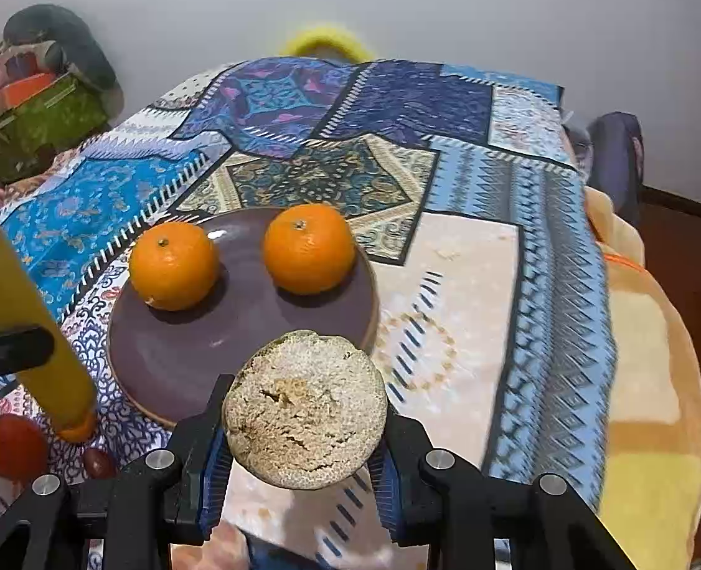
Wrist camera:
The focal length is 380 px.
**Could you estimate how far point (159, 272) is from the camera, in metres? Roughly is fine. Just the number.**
0.23

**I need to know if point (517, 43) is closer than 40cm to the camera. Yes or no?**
no

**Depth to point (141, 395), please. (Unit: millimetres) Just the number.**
207

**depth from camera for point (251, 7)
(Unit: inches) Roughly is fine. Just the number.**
41

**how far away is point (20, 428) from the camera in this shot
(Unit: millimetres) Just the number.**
166

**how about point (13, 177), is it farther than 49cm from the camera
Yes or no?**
yes

